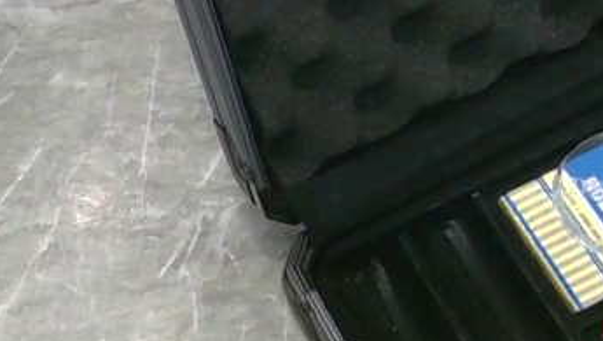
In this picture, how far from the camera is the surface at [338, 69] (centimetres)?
About 34.6 cm from the camera.

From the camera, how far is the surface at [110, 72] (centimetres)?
About 43.8 cm.

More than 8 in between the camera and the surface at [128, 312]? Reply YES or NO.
YES

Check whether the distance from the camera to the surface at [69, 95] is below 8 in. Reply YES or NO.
NO

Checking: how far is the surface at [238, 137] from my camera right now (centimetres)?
Depth: 33.6 cm.

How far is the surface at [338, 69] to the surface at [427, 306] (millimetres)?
About 124 mm, straight-line.

